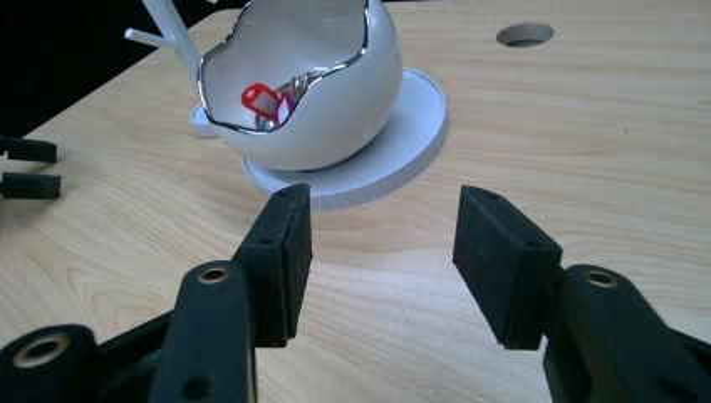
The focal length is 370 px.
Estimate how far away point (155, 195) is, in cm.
31.2
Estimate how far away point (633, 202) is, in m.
0.198
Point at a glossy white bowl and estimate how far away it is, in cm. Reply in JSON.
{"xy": [329, 37], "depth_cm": 28.3}
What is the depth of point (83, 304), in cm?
24.6
